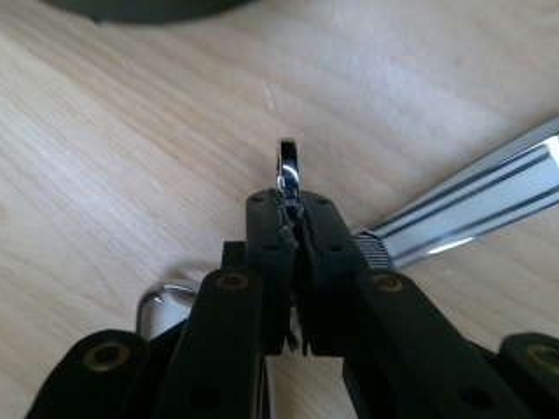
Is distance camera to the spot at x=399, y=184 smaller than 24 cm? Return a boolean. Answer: true
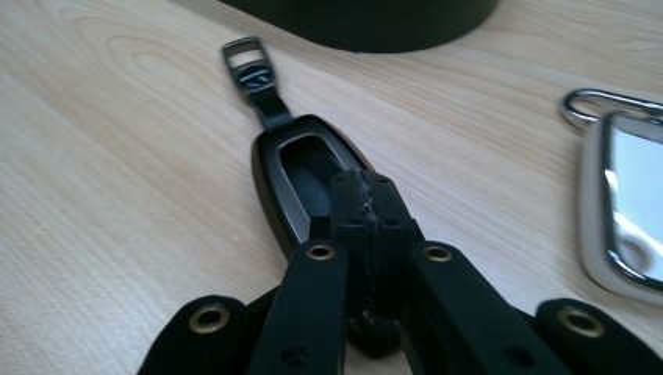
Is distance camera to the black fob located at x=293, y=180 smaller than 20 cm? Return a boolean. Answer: true
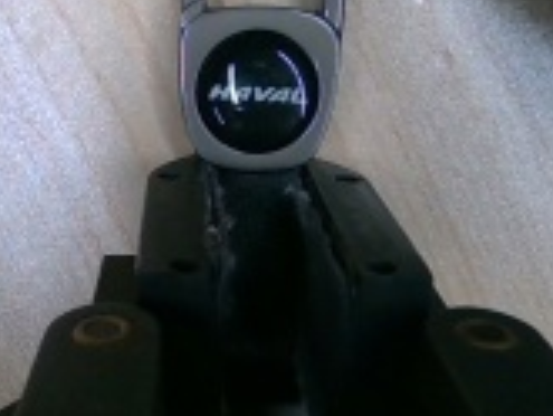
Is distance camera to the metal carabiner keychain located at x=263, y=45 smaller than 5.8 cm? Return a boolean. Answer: false
